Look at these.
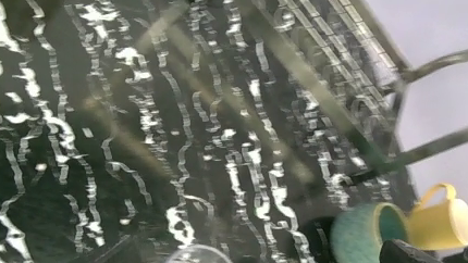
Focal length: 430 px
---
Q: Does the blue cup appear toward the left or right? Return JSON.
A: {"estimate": "right"}
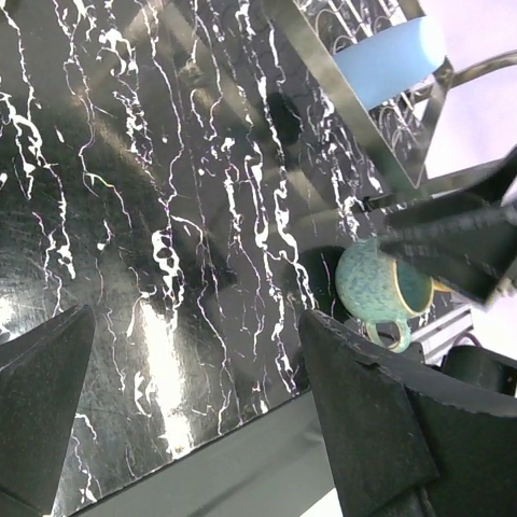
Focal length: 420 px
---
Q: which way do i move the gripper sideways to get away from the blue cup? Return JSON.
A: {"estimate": "left"}
